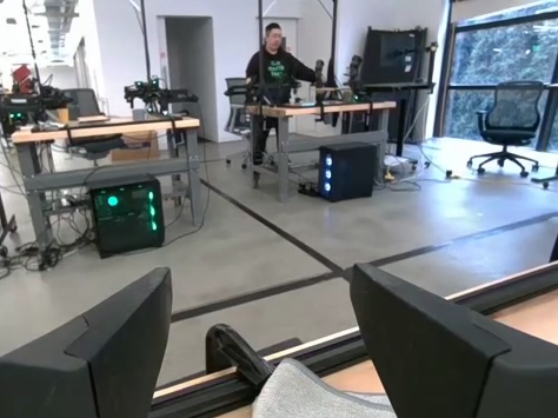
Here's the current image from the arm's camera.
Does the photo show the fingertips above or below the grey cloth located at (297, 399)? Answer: above
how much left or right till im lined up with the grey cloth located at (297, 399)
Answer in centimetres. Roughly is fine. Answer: right: 4
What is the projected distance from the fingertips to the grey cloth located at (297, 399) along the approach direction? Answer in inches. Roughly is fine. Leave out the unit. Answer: 5
